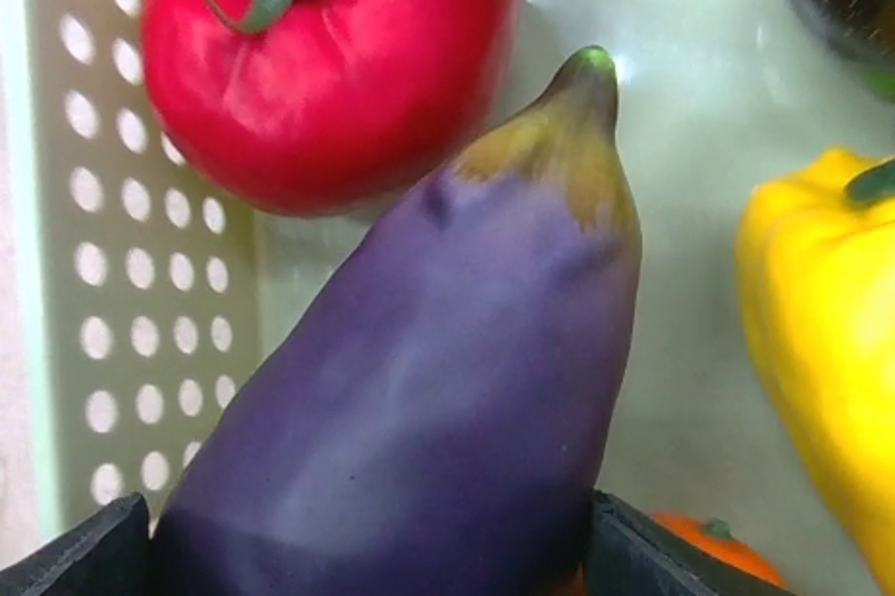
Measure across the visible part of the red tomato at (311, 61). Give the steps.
Real size ≈ 7.1 cm
Endpoints: (145, 61), (506, 61)
Apparent size = 506 - 145 = 361 px
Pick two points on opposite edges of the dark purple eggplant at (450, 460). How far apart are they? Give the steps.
Real size ≈ 6.1 cm
Endpoints: (276, 350), (584, 544)
Apparent size = sqrt((584 - 276)^2 + (544 - 350)^2) = 364 px
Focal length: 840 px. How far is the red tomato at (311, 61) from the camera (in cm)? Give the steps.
Depth = focal length * real size / apparent size = 840 * 7.1 / 361 = 16.5 cm
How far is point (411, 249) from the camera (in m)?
0.133
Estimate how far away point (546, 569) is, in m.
0.133
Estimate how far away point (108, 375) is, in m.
0.171
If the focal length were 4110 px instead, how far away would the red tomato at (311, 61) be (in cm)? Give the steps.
Depth = focal length * real size / apparent size = 4110 * 7.1 / 361 = 80.8 cm
